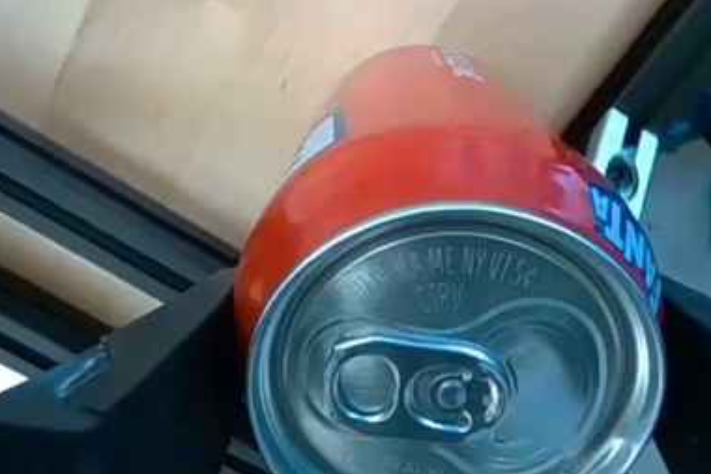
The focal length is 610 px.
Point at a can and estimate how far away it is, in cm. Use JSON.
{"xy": [448, 291], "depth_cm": 7.4}
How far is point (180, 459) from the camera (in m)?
0.076
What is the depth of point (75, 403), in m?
0.060
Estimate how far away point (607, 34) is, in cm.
18.1
